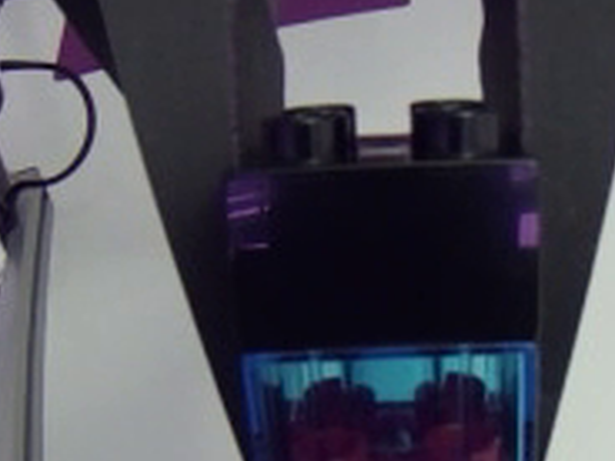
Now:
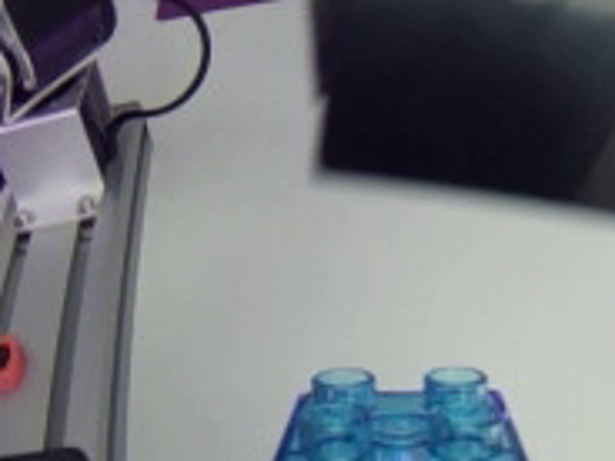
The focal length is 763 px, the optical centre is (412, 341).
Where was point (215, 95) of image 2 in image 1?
[103, 161]
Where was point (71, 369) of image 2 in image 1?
out of view
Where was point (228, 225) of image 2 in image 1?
[128, 284]
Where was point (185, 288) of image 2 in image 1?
[90, 350]
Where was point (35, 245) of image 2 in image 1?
out of view
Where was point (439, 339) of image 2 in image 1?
hidden
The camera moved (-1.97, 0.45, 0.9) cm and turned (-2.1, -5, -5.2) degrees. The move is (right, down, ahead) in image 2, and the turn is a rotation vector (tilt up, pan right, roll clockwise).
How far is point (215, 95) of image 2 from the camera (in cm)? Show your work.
In image 1: (103, 161)
Lens distortion: too large to triangulate
Depth: about 53.8 cm
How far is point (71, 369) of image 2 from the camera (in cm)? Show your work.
In image 1: out of view, so can't triangulate
Depth: about 32.8 cm
